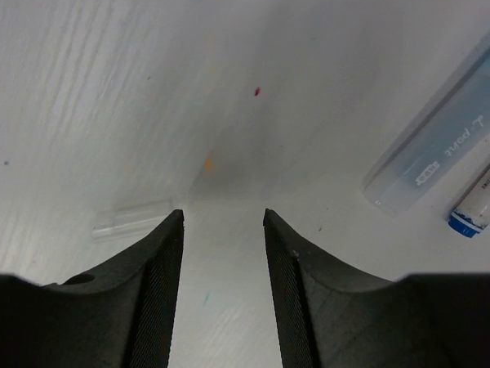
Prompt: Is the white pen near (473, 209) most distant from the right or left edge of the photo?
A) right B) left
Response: B

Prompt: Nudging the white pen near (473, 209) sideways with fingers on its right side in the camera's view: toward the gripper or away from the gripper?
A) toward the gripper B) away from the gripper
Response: A

